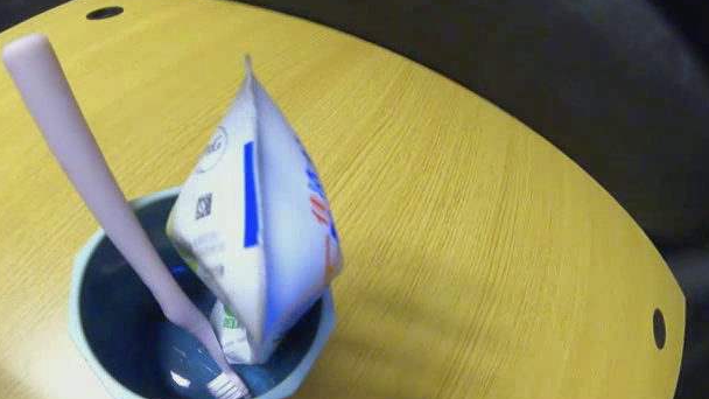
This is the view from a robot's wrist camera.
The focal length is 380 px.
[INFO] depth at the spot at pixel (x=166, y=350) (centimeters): 13
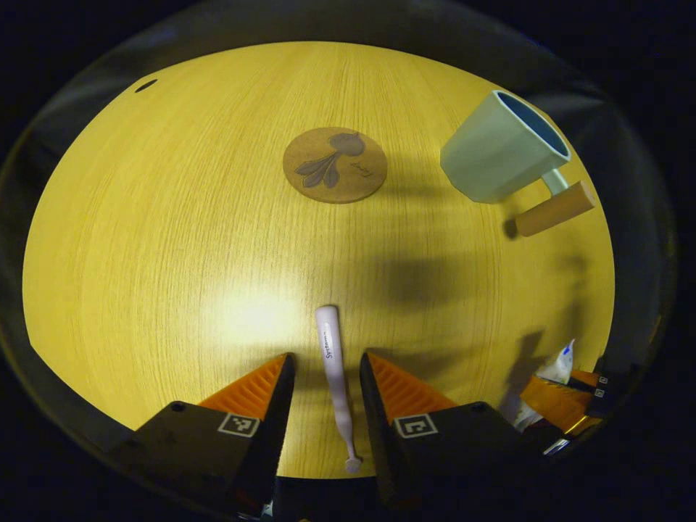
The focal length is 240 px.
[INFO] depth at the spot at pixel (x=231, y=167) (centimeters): 17
